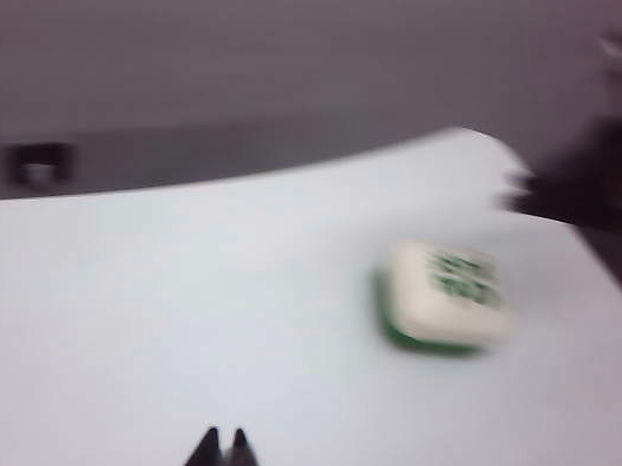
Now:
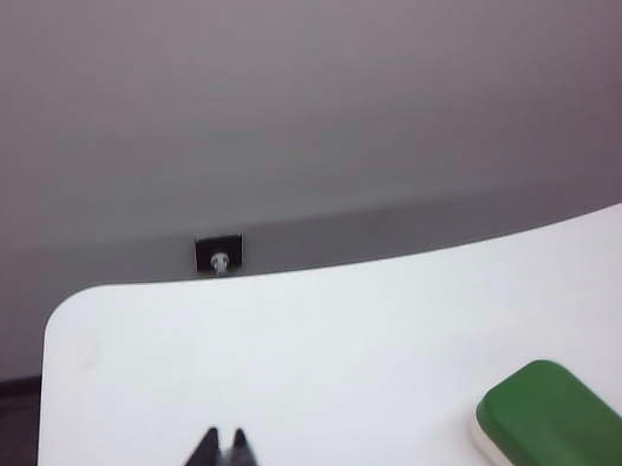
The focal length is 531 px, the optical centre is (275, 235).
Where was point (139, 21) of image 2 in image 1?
out of view
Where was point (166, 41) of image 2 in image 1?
out of view
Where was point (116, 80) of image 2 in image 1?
out of view
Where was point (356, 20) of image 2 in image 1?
out of view
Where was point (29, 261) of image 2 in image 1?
out of view
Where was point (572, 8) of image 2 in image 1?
out of view
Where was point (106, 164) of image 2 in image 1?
out of view
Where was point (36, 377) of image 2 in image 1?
out of view
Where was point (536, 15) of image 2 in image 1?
out of view
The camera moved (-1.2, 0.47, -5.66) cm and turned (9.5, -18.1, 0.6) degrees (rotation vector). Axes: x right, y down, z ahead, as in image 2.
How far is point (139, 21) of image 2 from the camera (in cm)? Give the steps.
In image 1: out of view, so can't triangulate
Estimated depth: about 67.1 cm
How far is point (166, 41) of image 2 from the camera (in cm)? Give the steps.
In image 1: out of view, so can't triangulate
Estimated depth: about 69.6 cm
